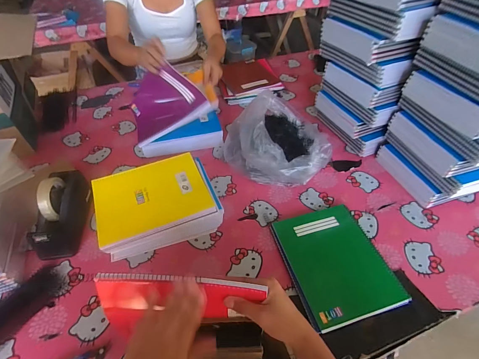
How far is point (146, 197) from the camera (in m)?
0.626
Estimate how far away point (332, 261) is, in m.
0.593
